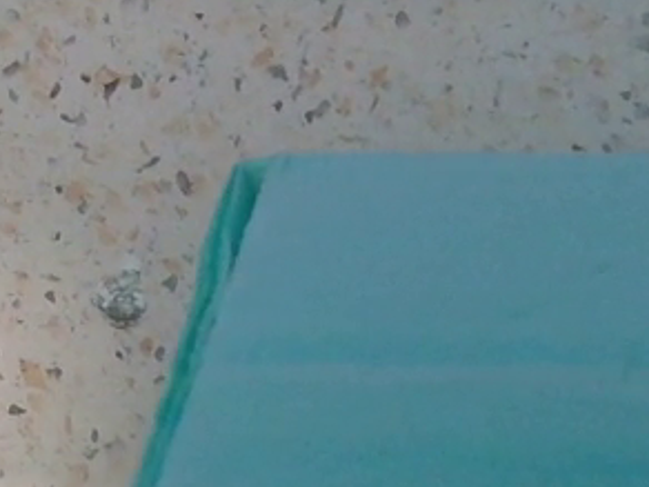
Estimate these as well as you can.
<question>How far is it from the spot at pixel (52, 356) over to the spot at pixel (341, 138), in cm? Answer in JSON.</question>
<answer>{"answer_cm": 5.5}</answer>
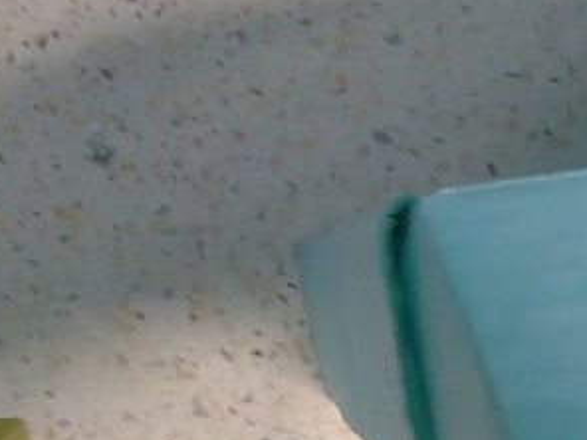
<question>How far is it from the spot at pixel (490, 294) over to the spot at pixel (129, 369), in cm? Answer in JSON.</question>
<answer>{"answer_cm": 13.4}</answer>
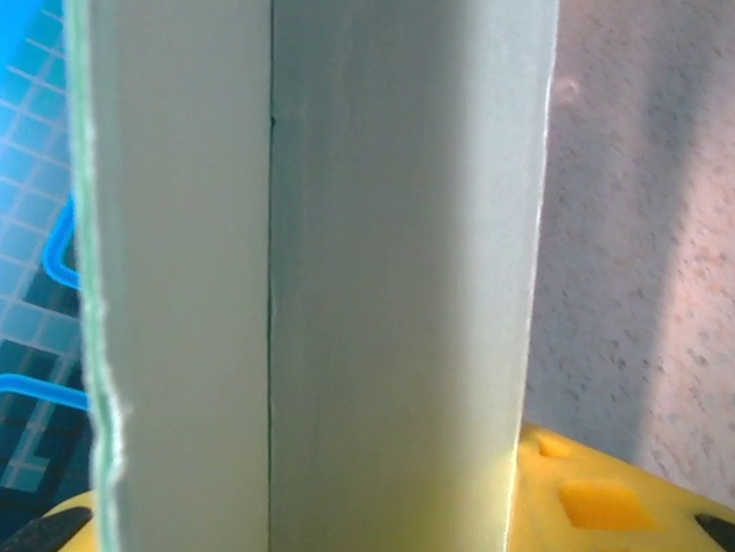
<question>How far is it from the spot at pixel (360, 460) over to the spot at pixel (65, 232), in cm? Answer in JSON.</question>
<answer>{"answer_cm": 59.5}</answer>
